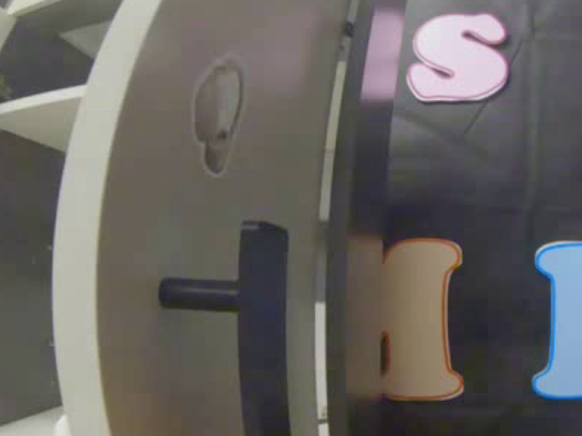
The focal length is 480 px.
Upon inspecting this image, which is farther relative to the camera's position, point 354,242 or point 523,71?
point 523,71

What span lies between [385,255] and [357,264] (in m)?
0.427

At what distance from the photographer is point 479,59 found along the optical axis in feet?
2.730

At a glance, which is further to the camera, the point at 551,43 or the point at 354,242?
the point at 551,43

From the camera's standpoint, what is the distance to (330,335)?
1.104ft

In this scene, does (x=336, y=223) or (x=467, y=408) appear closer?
(x=336, y=223)

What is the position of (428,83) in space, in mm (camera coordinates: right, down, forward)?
(245, -302, 858)

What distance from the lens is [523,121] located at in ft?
2.552

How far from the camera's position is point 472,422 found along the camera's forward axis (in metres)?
0.721

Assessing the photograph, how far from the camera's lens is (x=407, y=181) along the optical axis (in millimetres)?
833

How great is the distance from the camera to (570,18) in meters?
0.780

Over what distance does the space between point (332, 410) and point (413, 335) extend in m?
0.497

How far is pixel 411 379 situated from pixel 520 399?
0.205m

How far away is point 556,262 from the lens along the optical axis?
71.4 centimetres

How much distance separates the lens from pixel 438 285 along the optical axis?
777 millimetres

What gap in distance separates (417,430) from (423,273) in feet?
1.090

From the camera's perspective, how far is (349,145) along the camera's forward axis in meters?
0.365

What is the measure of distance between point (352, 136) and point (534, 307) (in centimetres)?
56.5

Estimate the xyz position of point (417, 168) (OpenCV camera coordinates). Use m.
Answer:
(0.226, -0.104, 0.831)

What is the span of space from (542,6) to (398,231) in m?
0.631

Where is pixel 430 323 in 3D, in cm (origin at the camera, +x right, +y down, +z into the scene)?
(23.9, 20.9, 77.0)
